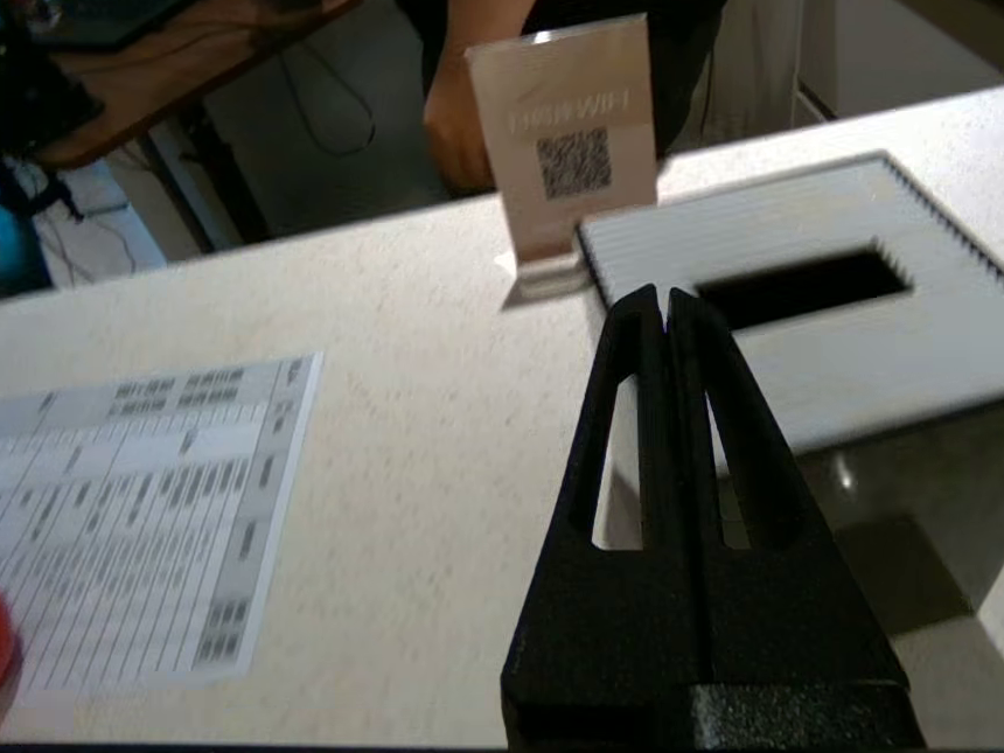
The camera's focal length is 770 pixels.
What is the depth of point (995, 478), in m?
0.244
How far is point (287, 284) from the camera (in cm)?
54.4
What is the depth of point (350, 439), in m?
0.432
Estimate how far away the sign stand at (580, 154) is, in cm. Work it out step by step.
Actual span ≈ 10.1 cm
Edges: (493, 173), (654, 138)
Span in the image = √((654 − 493)² + (173 − 138)²) = 165 px
Depth = focal length × actual span ÷ span in the image = 770 × 10.1 ÷ 165 = 47.1 cm
